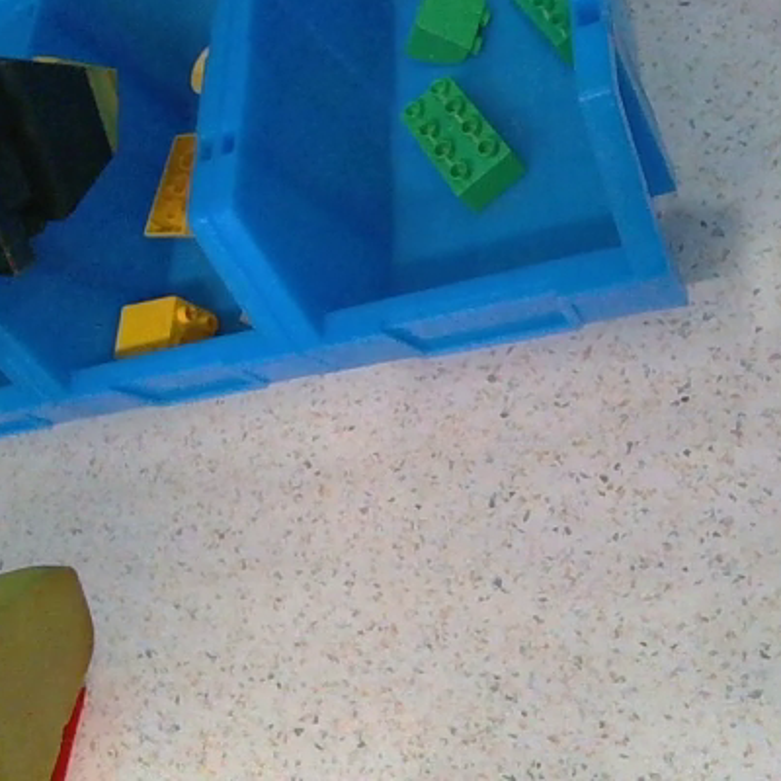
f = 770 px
A curtain drawn sideways across the camera's view hides the green brick near (461, 145) sooner than the yellow brick near (159, 323). Was it drawn from the right or left? Answer in JSON.
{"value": "right"}
After mirroring the image horizontally, which of the two has the larger x coordinate, the yellow brick near (159, 323) or the green brick near (461, 145)? Answer in JSON.
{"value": "the yellow brick"}
If the picture were flipped upside down, would the green brick near (461, 145) be below the yellow brick near (159, 323)? Answer in JSON.
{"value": "yes"}
